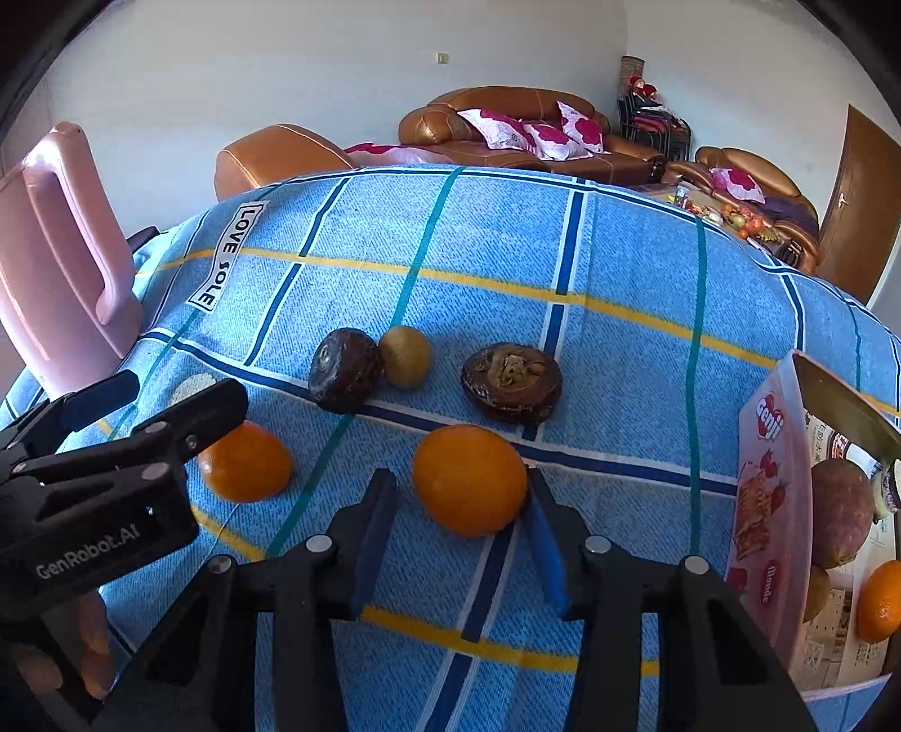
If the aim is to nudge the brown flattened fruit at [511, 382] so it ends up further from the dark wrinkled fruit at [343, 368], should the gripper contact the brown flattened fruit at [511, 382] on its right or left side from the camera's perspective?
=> Left.
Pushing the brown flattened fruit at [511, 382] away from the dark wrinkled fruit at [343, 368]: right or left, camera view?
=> Right.
